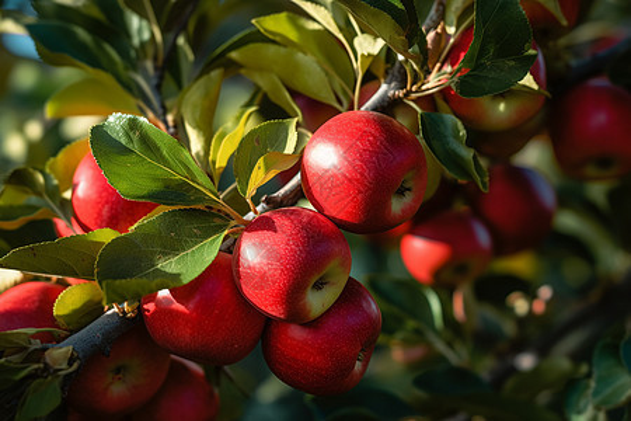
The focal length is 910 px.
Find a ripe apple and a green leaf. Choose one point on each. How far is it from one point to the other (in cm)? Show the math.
Ripe apple: pixel (365, 171), depth ≈ 50.5 cm
Green leaf: pixel (160, 253), depth ≈ 49.1 cm
Difference across the image ≈ 11.9 cm
Depth difference = 50.5 − 49.1 = 1.4 cm
Distance = √(difference across the image² + depth difference²) = √(11.9² + 1.4²) = 12.0 cm
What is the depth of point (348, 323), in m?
0.523
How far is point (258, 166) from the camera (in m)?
0.512
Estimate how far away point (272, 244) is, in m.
0.492
